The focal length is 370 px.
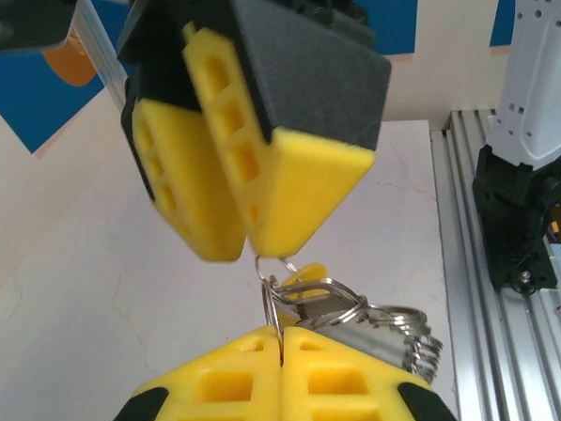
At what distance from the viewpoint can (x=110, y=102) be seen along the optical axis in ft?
2.813

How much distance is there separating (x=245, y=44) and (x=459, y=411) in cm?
42.6

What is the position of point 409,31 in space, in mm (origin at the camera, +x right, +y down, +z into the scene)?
(229, -318, 652)

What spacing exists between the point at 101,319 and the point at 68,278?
0.403 ft

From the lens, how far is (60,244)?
667mm

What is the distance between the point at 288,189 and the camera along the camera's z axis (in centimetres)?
9.2

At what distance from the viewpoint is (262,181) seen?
0.306 ft

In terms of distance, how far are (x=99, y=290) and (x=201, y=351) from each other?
21.8cm

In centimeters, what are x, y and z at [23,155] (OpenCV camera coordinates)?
(-46.0, -9.9, 65.2)

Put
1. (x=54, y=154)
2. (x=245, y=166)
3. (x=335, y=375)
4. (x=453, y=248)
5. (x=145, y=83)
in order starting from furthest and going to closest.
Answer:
(x=54, y=154) → (x=453, y=248) → (x=145, y=83) → (x=245, y=166) → (x=335, y=375)

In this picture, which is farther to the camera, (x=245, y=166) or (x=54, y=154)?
(x=54, y=154)

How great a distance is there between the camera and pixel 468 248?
512mm

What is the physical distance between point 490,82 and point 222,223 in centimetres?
73.3

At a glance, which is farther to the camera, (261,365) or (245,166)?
(245,166)

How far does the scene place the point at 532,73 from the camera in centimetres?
33.2

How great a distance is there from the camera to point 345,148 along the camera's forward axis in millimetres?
94

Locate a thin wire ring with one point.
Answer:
(269,300)

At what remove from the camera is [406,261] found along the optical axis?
1.677ft
